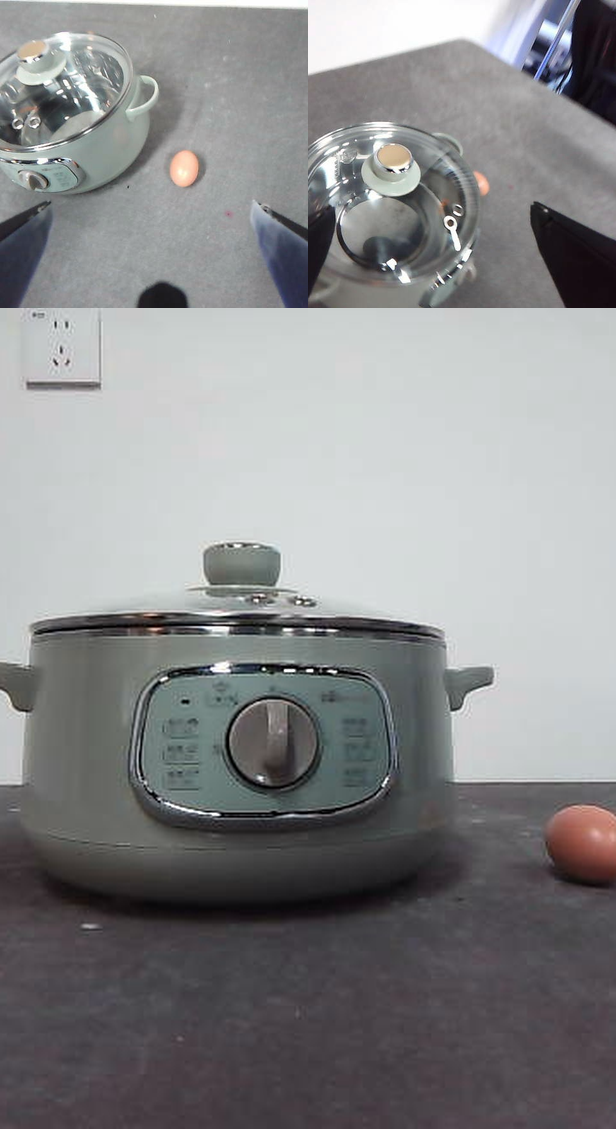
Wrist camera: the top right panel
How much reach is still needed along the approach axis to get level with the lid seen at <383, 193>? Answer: 18.0 cm
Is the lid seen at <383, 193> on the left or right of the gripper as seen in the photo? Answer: left
